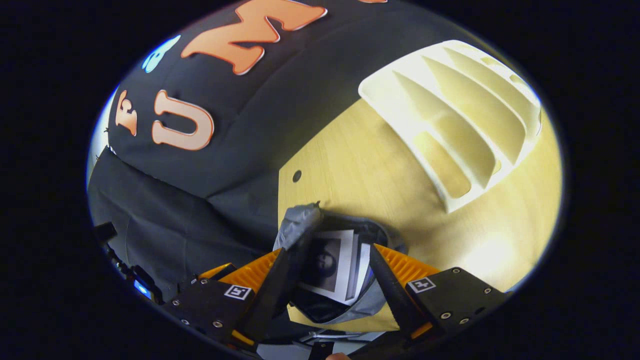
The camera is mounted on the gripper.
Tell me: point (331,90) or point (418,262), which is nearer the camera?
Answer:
point (418,262)
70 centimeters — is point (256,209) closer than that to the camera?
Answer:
no
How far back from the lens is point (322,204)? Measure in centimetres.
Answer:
around 47.7 centimeters
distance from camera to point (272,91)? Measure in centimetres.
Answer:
around 41.4 centimeters
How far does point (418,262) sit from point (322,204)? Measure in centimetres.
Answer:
around 39.0 centimeters
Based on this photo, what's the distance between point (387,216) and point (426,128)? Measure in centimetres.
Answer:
around 23.9 centimeters
